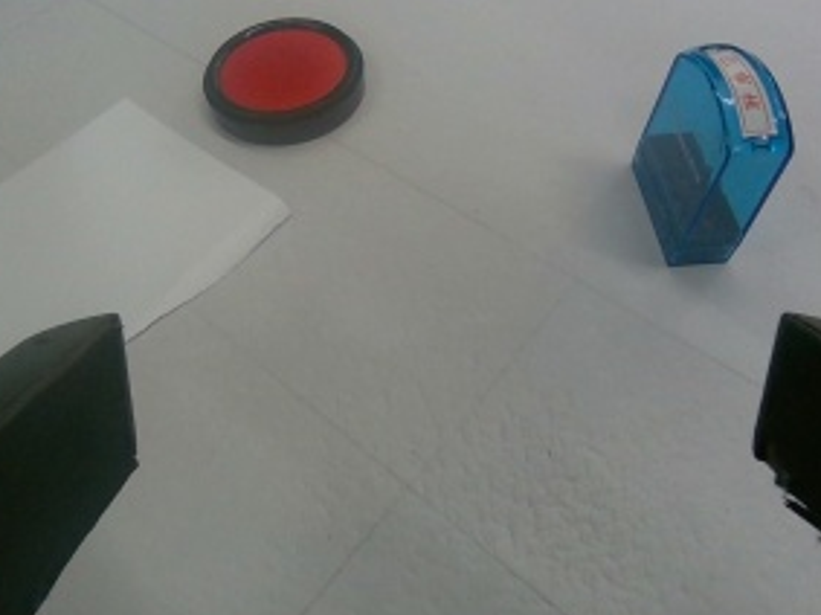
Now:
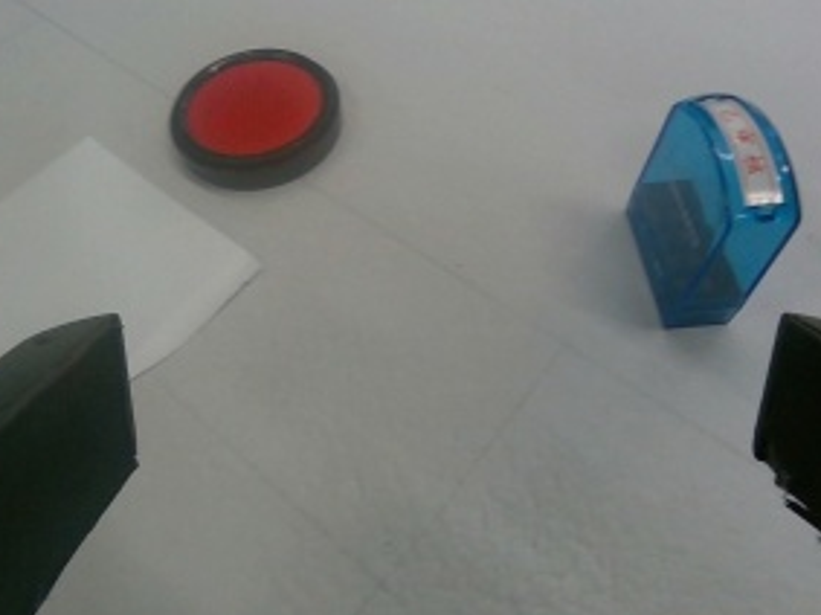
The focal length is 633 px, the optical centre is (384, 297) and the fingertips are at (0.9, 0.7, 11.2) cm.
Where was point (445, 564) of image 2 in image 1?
[467, 468]
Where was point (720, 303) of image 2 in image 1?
[720, 238]
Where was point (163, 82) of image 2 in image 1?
[196, 51]
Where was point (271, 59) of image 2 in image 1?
[299, 27]
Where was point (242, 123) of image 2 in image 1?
[272, 84]
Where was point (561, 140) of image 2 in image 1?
[571, 103]
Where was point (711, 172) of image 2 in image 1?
[711, 116]
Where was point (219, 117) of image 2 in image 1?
[249, 78]
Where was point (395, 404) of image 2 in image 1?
[419, 332]
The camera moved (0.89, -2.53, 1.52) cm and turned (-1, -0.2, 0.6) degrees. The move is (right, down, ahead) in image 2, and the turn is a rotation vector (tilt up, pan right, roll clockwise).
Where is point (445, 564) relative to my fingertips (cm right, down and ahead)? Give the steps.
In image 1: (467, 468)
Lens distortion: small
With the camera's turn undone = (467, 468) rotated by (1, 0.2, -0.6) degrees = (471, 455)
Parallax in y = 455 - 564 = -109 px
Pixels from centre = 455 - 297 = 158 px
Depth = (focal length * move down - pixels from centre * move ahead) / parallax = (633 * (-2.53) - 158 * 1.52) / (-109) = (-1601.49 - 240.16) / (-109) = -1841.65 / (-109) = 16.9 cm
Right of the camera = (x - centre x) * depth / focal length = (445 - 384) * 16.9 / 633 = 1.6 cm
Down from the camera = (y - centre y) * depth / focal length = (564 - 297) * 16.9 / 633 = 7.1 cm
From the fingertips = (right, down, depth) - fingertips = (1.6, 7.1, 16.9) - (0.9, 0.7, 11.2) = (0.7, 6.4, 5.7) cm
Between the fingers? no
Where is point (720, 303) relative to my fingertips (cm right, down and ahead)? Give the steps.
In image 1: (720, 238)
Lens distortion: small
With the camera's turn undone = (720, 238) rotated by (1, 0.2, -0.6) degrees = (723, 223)
Parallax in y = 223 - 303 = -80 px
Pixels from centre = 223 - 297 = -74 px
Depth = (focal length * move down - pixels from centre * move ahead) / parallax = (633 * (-2.53) - (-74) * 1.52) / (-80) = (-1601.49 - (-112.48)) / (-80) = -1489.01 / (-80) = 18.6 cm
Right of the camera = (x - centre x) * depth / focal length = (720 - 384) * 18.6 / 633 = 9.9 cm
Down from the camera = (y - centre y) * depth / focal length = (303 - 297) * 18.6 / 633 = 0.2 cm
From the fingertips = (right, down, depth) - fingertips = (9.9, 0.2, 18.6) - (0.9, 0.7, 11.2) = (9.0, -0.5, 7.4) cm
Between the fingers? no
